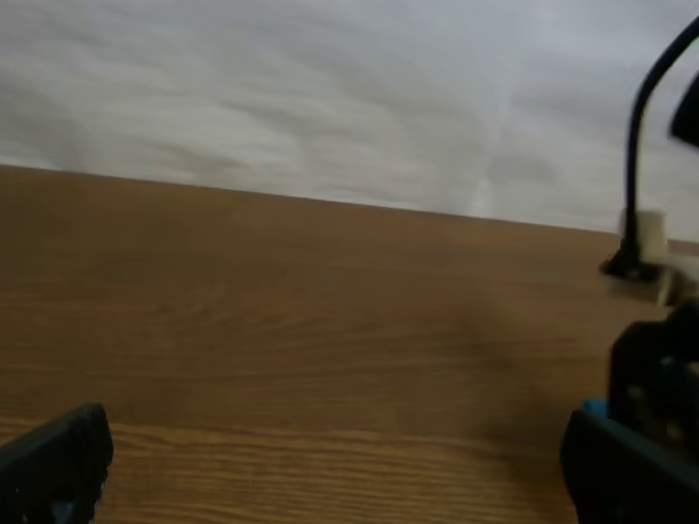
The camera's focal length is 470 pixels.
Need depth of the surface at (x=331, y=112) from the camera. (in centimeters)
58.2

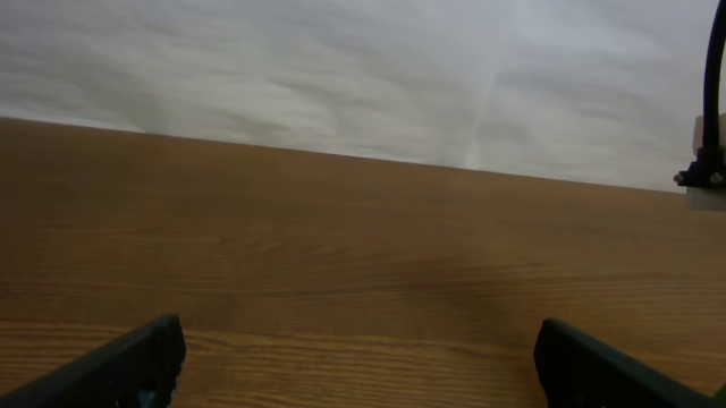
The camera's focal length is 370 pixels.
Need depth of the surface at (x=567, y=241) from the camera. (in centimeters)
49.2

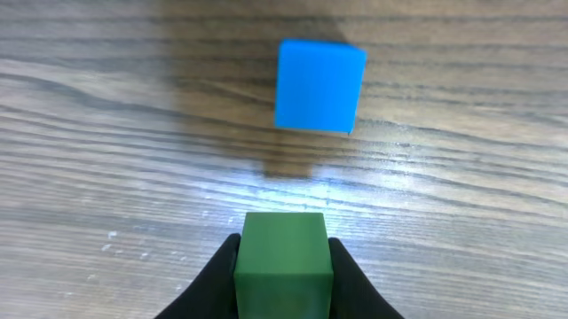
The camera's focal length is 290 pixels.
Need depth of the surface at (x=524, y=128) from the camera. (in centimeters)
12.1

